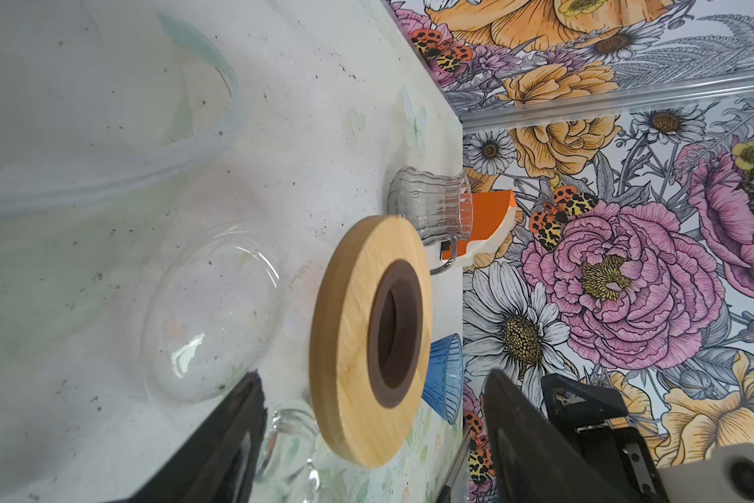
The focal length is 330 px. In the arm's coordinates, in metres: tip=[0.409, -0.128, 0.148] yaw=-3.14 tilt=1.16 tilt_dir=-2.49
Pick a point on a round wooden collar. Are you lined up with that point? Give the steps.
Round wooden collar: pixel (373, 310)
Going straight down, the gripper lands at: (122, 335)
Offset right in the picture ~ 0.029 m
Offset up in the picture ~ 0.017 m
Picture right, in the arm's axes = (cos(yaw), sin(yaw)) = (cos(-3.14), sin(-3.14)) = (-1.000, -0.002)
Picture up, in the arm's axes = (-sin(yaw), cos(yaw)) = (0.002, -1.000)
Move = offset right * picture right + offset up * picture up = 0.029 * (-1.000, -0.002) + 0.017 * (0.002, -1.000) = (-0.029, -0.017) m
New position = tip + move = (0.409, -0.128) + (-0.029, -0.017) = (0.380, -0.145) m
Length of the move = sqrt((-0.029)**2 + (-0.017)**2) = 0.034 m
Lined up (within 0.02 m)? 0.034 >= 0.02, so no
